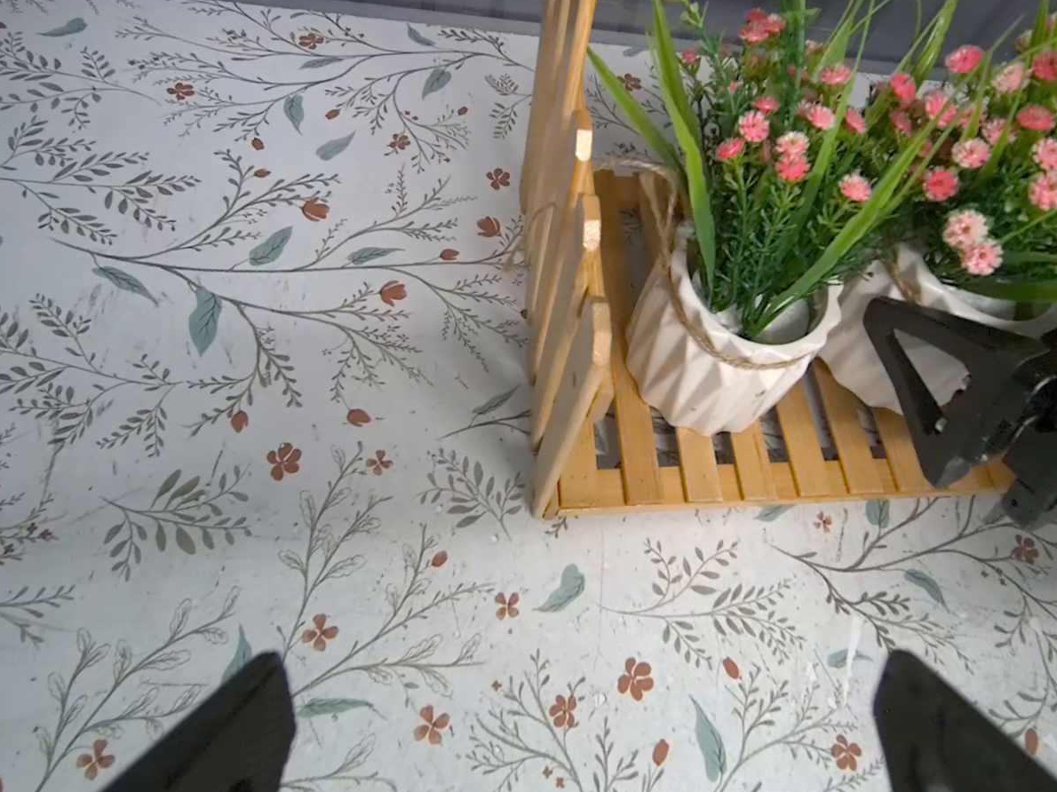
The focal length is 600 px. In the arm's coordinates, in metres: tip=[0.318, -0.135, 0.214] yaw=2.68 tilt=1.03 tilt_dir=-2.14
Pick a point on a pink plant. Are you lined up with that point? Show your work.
Pink plant: pixel (939, 181)
Spot straight below the gripper: (499, 711)
Offset right in the picture: about 0.148 m
Offset up in the picture: about 0.163 m
Picture right, in the arm's axes = (cos(yaw), sin(yaw)) = (cos(2.68), sin(2.68)) = (-0.895, 0.445)
Picture up, in the arm's axes = (-sin(yaw), cos(yaw)) = (-0.445, -0.895)
Move = offset right * picture right + offset up * picture up = 0.148 * (-0.895, 0.445) + 0.163 * (-0.445, -0.895) = (-0.205, -0.080) m
New position = tip + move = (0.318, -0.135) + (-0.205, -0.080) = (0.113, -0.215) m
Length of the move = sqrt((-0.205)^2 + (-0.080)^2) = 0.220 m
Lined up (within 0.02 m)? 0.220 >= 0.02, so no
